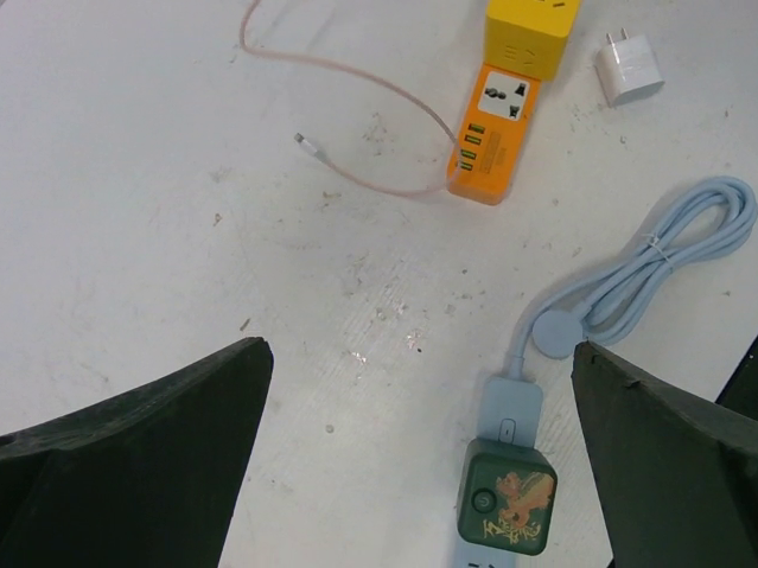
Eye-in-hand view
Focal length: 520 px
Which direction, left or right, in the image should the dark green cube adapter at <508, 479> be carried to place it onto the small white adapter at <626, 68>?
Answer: right
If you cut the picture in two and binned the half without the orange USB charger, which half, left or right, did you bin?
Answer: left
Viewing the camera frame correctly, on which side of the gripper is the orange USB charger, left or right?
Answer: right
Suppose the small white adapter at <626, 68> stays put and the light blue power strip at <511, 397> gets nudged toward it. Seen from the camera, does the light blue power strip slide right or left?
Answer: right
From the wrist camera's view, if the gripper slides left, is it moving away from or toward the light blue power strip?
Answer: away from
